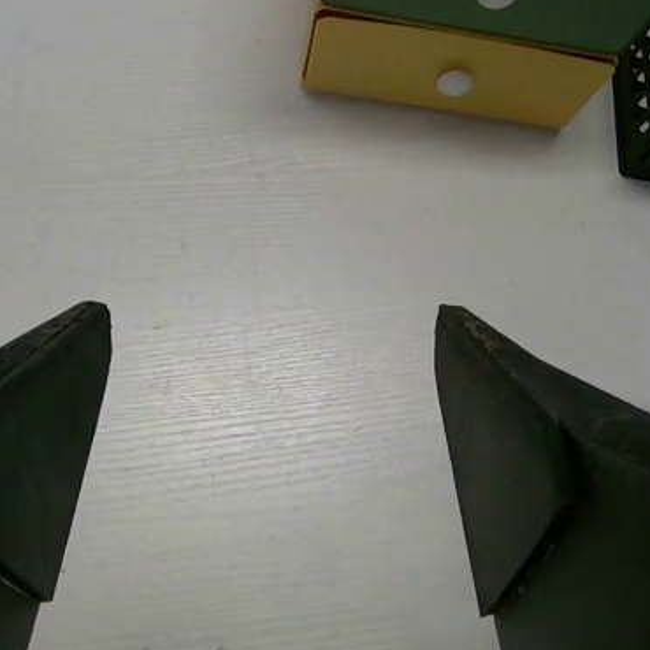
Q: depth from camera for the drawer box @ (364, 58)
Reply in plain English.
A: The camera sees the drawer box @ (364, 58) at a depth of 42.6cm.
